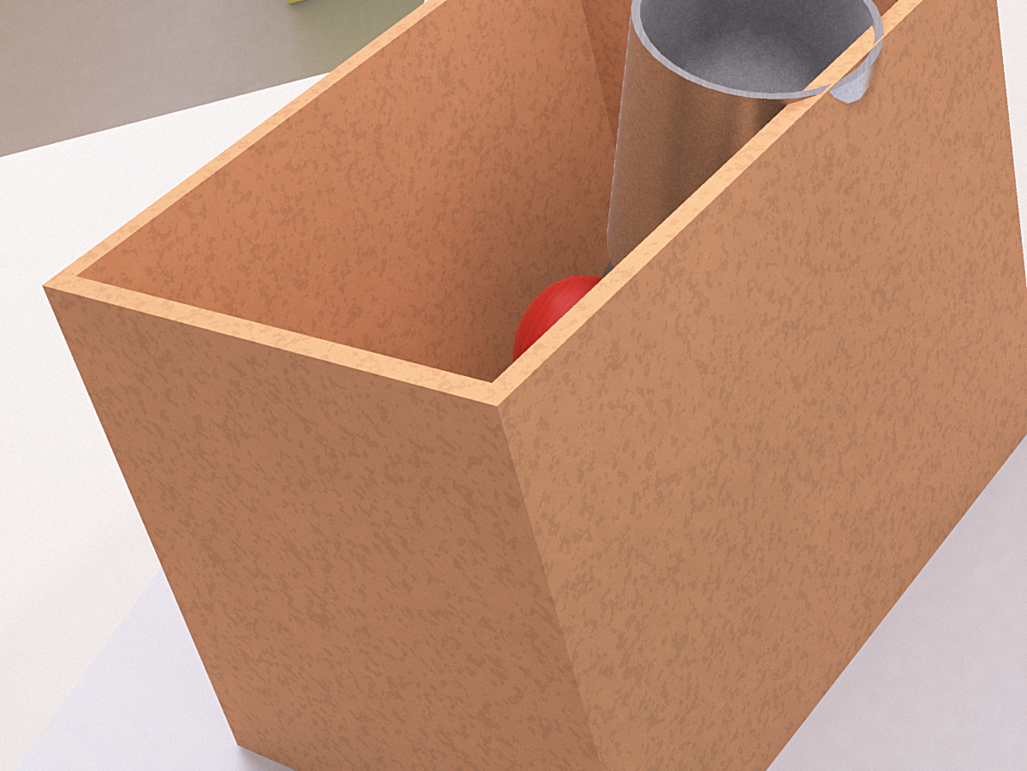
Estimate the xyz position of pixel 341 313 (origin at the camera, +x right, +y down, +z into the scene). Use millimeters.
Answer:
(-67, -28, 795)

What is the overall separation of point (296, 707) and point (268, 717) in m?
0.025

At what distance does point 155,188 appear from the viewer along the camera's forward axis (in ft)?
4.061

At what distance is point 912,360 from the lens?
76.0 centimetres

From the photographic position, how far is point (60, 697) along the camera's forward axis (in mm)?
863

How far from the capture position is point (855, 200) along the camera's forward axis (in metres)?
0.703

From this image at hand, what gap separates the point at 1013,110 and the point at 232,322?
577mm

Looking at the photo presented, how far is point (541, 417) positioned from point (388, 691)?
0.533ft

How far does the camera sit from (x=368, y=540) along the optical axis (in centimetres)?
65.4

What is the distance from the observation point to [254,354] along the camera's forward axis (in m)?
0.631

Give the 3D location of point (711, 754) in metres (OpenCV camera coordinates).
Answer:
(0.068, 0.127, 0.701)

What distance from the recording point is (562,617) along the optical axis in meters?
0.614

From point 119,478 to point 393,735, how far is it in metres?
0.314

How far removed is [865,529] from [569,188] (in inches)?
8.74

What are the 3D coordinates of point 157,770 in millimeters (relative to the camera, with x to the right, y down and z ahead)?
(-141, 153, 809)

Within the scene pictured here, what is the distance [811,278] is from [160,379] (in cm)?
22.1

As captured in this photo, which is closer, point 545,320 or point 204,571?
point 204,571

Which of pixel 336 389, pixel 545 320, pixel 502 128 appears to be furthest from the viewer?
pixel 502 128

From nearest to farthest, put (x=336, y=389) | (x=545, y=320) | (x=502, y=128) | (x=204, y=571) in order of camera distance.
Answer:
1. (x=336, y=389)
2. (x=204, y=571)
3. (x=545, y=320)
4. (x=502, y=128)

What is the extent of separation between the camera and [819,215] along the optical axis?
26.99 inches

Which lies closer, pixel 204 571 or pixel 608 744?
pixel 608 744

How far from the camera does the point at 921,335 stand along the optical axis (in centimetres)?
76.2

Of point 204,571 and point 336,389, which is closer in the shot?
point 336,389
